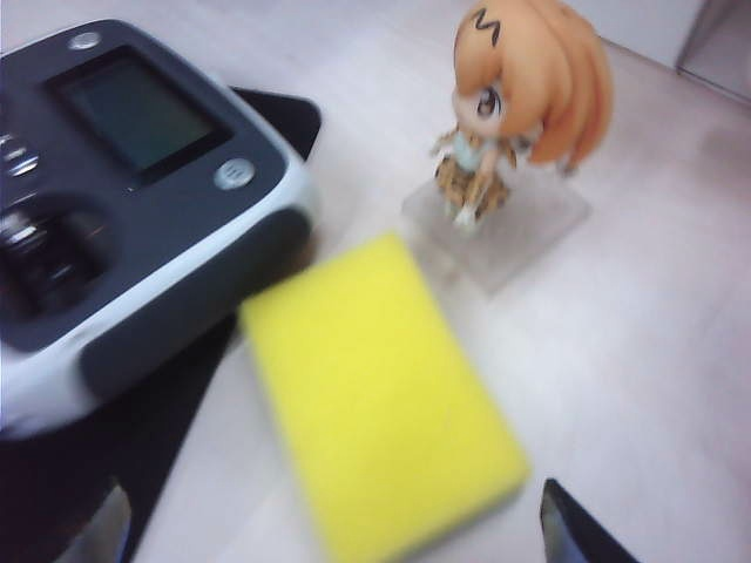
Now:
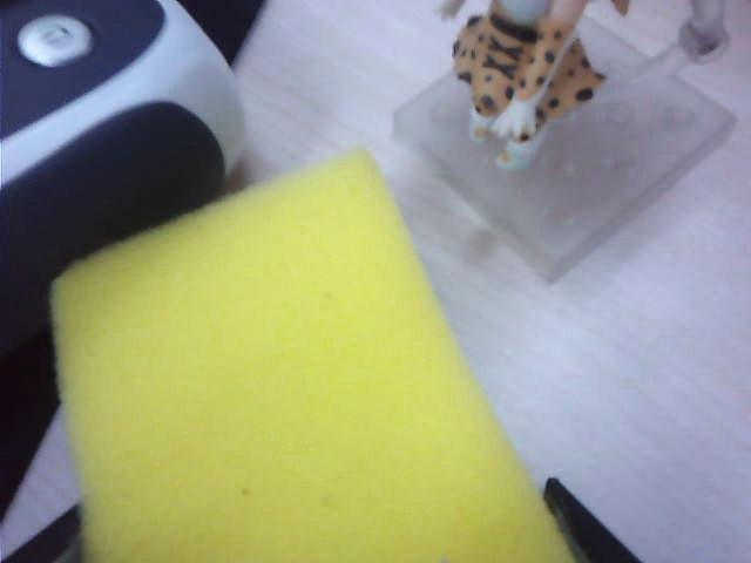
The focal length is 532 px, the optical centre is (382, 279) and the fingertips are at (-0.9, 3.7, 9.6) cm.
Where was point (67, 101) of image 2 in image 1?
[243, 210]
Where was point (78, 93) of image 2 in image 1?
[248, 206]
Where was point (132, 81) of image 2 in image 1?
[274, 198]
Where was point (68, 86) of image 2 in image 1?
[244, 201]
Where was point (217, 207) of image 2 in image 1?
[321, 264]
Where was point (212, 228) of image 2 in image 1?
[321, 276]
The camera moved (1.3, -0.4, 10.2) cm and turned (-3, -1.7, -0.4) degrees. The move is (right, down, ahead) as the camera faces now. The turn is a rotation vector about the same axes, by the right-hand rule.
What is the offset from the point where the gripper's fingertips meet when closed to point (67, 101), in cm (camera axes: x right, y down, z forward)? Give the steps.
In image 1: (243, 210)
Lens distortion: small
With the camera's turn undone = (243, 210) rotated by (3, 1.7, 0.4) degrees = (259, 181)
Parallax in x = 259 - 67 = 192 px
Pixels from centre = 259 - 382 = -123 px
Depth = (focal length · move right - pixels from centre · move ahead) / parallax = (532 · 1.3 - (-123) · 10.2) / 192 = (691.6 - (-1254.6)) / 192 = 1946.2 / 192 = 10.1 cm
Right of the camera = (x - centre x) · depth / focal length = (67 - 382) · 10.1 / 532 = -6.0 cm
Down from the camera = (y - centre y) · depth / focal length = (101 - 279) · 10.1 / 532 = -3.4 cm
From the fingertips = (right, down, depth) - fingertips = (-6.0, -3.4, 10.1) - (-0.9, 3.7, 9.6) = (-5.1, -7.1, 0.5) cm
Would the fingertips close on that exact spot? no
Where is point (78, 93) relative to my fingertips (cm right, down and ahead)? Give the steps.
In image 1: (248, 206)
Lens distortion: small
With the camera's turn undone = (248, 206) rotated by (3, 1.7, 0.4) degrees = (264, 177)
Parallax in x = 264 - 78 = 186 px
Pixels from centre = 264 - 382 = -118 px
Depth = (focal length · move right - pixels from centre · move ahead) / parallax = (532 · 1.3 - (-118) · 10.2) / 186 = (691.6 - (-1203.6)) / 186 = 1895.2 / 186 = 10.2 cm
Right of the camera = (x - centre x) · depth / focal length = (78 - 382) · 10.2 / 532 = -5.8 cm
Down from the camera = (y - centre y) · depth / focal length = (93 - 279) · 10.2 / 532 = -3.6 cm
From the fingertips = (right, down, depth) - fingertips = (-5.8, -3.6, 10.2) - (-0.9, 3.7, 9.6) = (-4.9, -7.3, 0.6) cm
Would the fingertips close on that exact spot? no
